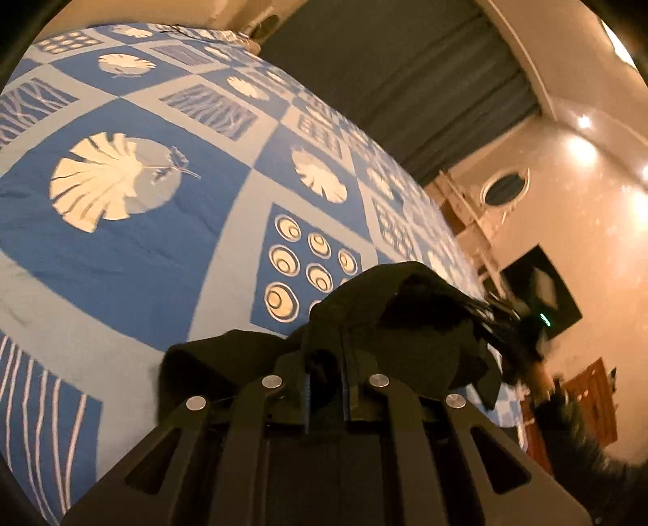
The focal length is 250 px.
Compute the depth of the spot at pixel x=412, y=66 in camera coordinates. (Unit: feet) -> 6.3 ft from the camera.
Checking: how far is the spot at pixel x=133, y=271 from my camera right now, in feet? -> That's 0.4 ft.
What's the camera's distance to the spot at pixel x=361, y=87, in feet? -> That's 7.1 ft.
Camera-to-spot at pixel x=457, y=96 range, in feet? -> Depth: 7.0 ft.
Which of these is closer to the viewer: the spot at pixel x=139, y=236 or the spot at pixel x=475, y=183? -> the spot at pixel x=139, y=236
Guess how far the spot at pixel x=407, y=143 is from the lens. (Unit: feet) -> Around 8.8 ft.
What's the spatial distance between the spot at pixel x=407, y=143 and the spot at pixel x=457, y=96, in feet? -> Best guess: 3.1 ft.
